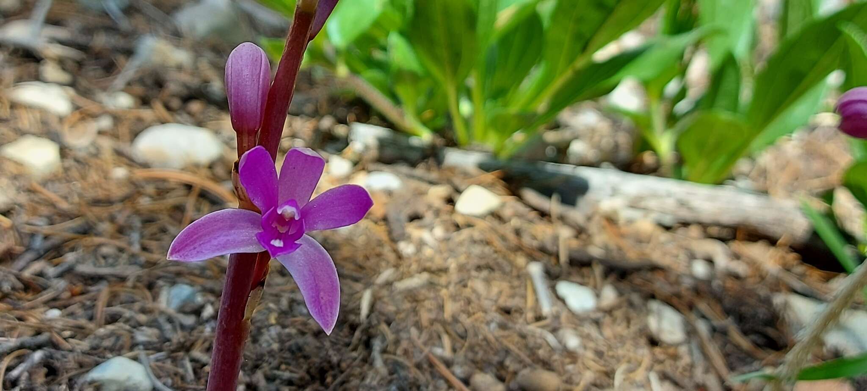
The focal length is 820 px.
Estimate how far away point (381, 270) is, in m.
0.259
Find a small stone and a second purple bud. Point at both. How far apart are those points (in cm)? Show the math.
Small stone: pixel (177, 145), depth ≈ 29.0 cm
Second purple bud: pixel (247, 87), depth ≈ 15.4 cm
Offset across the image ≈ 5.5 cm
Depth offset = 29.0 - 15.4 = 13.6 cm
Distance = sqrt(offset across the image^2 + depth offset^2) = sqrt(5.5^2 + 13.6^2) = 14.7 cm
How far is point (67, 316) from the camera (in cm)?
21.5
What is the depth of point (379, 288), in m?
0.251
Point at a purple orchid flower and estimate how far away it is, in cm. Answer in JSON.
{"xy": [281, 225], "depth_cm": 15.6}
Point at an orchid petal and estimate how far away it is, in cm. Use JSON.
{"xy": [316, 281], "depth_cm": 15.5}
